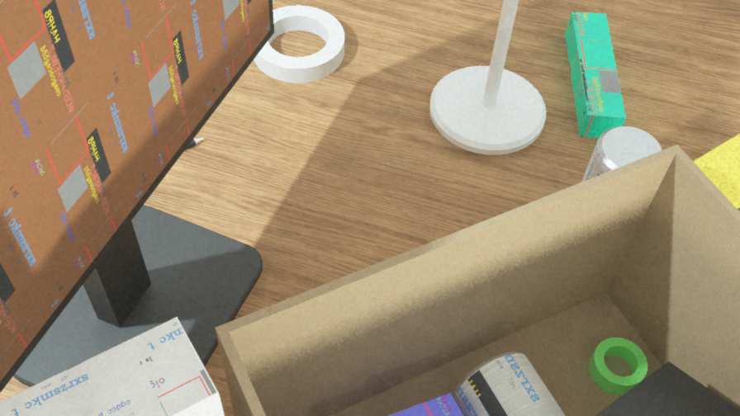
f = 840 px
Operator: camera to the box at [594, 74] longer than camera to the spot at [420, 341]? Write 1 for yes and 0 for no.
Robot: 1
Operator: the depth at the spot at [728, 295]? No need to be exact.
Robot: 0.69 m
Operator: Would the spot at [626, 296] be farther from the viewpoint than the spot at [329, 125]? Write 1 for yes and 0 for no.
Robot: 0
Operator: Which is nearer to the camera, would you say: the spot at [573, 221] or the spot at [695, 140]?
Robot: The spot at [573, 221]
